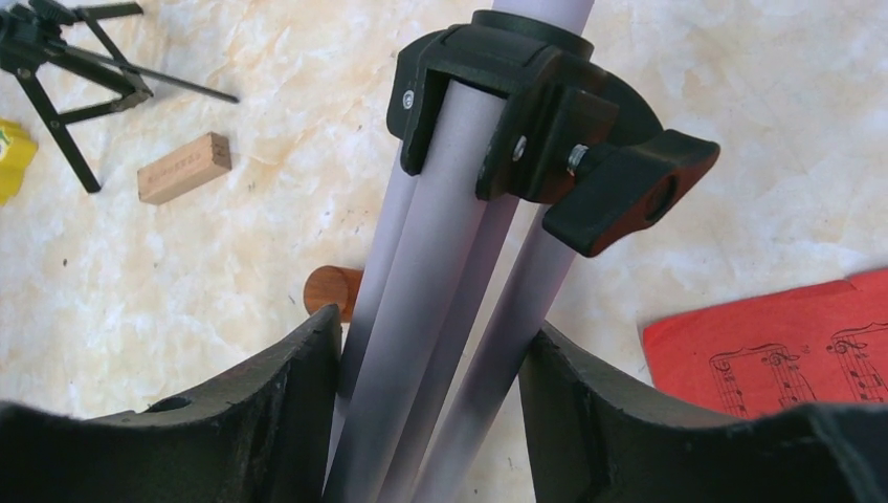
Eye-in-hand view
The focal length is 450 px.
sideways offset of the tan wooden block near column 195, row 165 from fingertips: left: 16.2 cm
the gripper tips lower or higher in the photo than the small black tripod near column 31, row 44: lower
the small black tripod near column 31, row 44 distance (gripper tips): 30.4 cm
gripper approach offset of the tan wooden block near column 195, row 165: 16.0 cm
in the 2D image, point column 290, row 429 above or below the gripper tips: below
